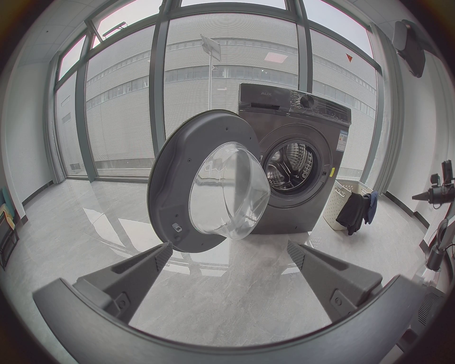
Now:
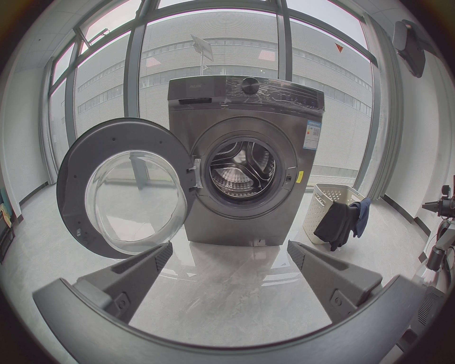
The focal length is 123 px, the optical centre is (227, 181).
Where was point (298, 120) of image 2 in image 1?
[335, 129]
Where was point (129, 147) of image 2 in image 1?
[232, 138]
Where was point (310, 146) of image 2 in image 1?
[340, 149]
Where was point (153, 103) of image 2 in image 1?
[180, 101]
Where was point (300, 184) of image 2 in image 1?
[332, 178]
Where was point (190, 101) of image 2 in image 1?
[260, 105]
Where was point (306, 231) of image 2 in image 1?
[327, 220]
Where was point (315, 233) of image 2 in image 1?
[337, 220]
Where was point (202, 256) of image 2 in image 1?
[247, 245]
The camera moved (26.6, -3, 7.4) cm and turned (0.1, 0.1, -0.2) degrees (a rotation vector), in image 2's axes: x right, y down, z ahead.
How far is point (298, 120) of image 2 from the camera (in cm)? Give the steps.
In image 1: (335, 129)
Lens distortion: too large to triangulate
Estimated depth ≈ 37.8 cm
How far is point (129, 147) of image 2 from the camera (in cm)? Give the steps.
In image 1: (232, 138)
Lens distortion: too large to triangulate
Estimated depth ≈ 25.5 cm
